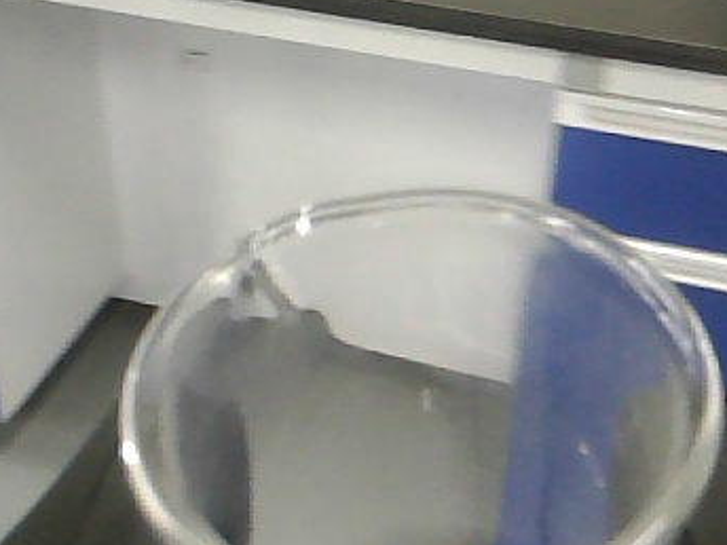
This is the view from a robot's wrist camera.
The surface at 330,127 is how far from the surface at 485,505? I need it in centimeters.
Roughly 128.8 centimeters.
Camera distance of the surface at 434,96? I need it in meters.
Roughly 1.333 meters.
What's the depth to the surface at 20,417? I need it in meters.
Roughly 1.543 meters.
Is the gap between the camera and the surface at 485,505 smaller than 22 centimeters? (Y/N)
Y.
